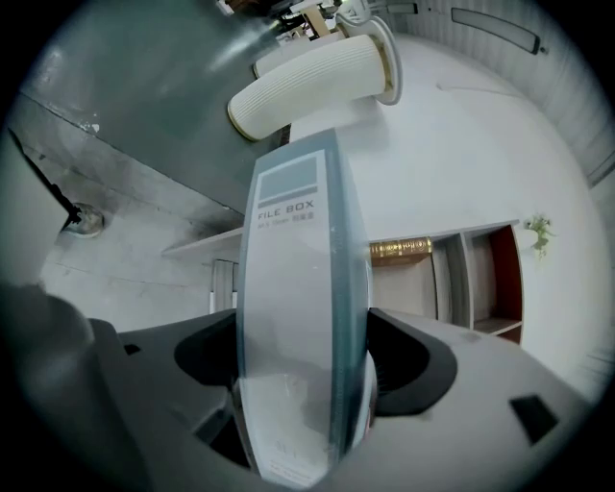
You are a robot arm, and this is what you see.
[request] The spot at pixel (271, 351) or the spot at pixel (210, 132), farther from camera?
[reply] spot at pixel (210, 132)
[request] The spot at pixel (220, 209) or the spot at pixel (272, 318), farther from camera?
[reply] spot at pixel (220, 209)
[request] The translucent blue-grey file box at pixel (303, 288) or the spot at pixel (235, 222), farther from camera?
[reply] spot at pixel (235, 222)
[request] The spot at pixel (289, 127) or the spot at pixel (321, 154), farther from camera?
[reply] spot at pixel (289, 127)
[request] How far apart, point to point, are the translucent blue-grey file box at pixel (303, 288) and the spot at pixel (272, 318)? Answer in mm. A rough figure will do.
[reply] 22
